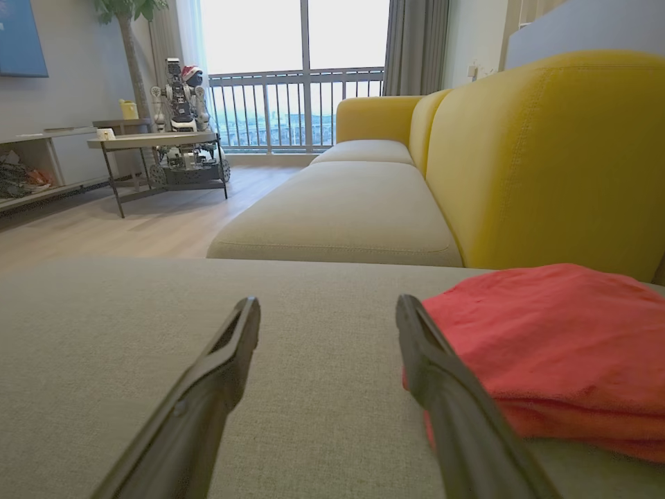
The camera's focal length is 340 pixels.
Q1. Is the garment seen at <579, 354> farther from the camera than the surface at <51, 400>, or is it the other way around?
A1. surface at <51, 400>

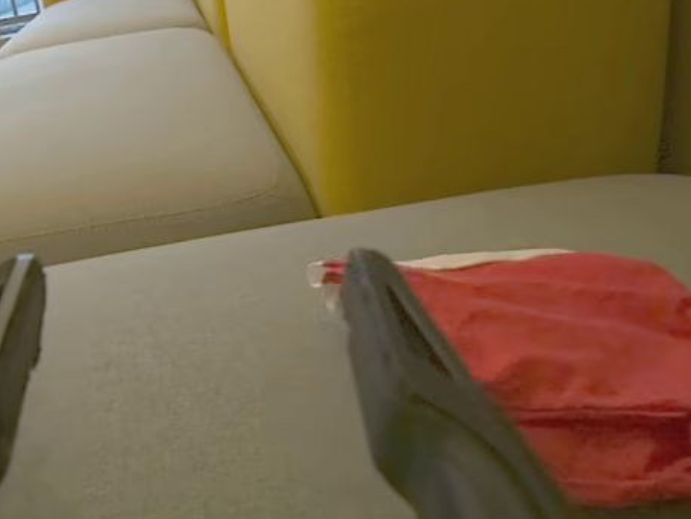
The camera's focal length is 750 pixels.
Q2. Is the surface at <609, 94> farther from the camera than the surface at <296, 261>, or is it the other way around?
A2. surface at <609, 94>

